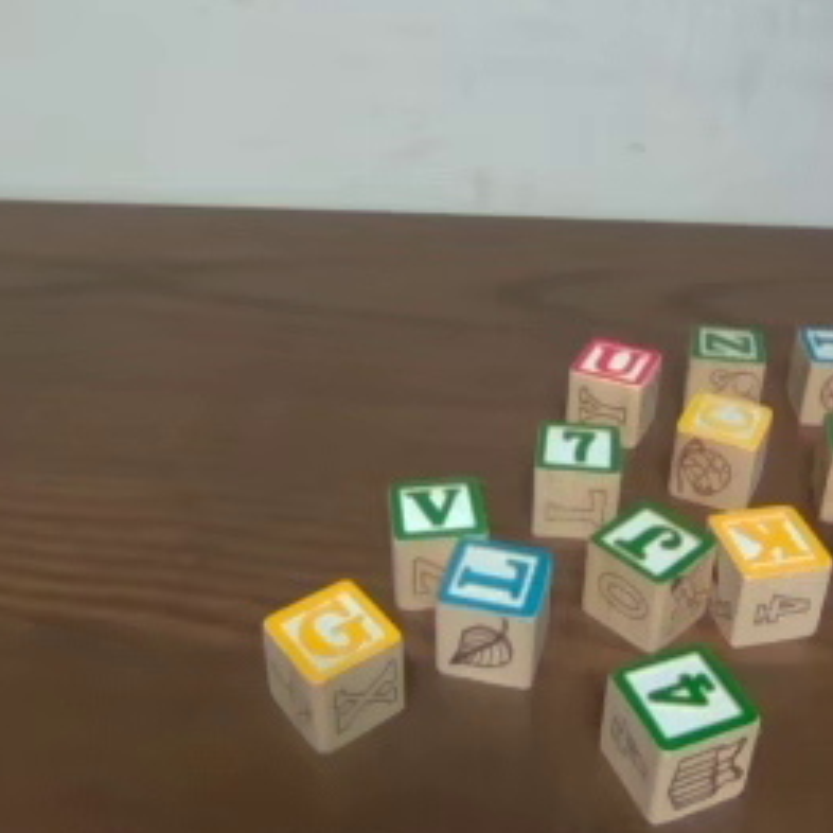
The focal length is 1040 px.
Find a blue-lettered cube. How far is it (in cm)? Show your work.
Pixel: (494, 586)
Edges: (481, 681), (504, 543)
Size in the image = √((504 − 481)² + (681 − 543)²) = 140 px
True size ≈ 4.2 cm
Distance from the camera = focal length × true size / size in the image = 1040 × 4.2 / 140 = 31.2 cm
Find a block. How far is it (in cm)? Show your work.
Pixel: (678, 732)
Edges: (642, 658), (715, 803)
Size in the image = √((715 − 642)² + (803 − 658)²) = 162 px
True size ≈ 4.1 cm
Distance from the camera = focal length × true size / size in the image = 1040 × 4.1 / 162 = 26.3 cm
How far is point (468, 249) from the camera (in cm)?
58.0
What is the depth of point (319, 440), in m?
0.423
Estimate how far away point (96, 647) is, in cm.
32.7
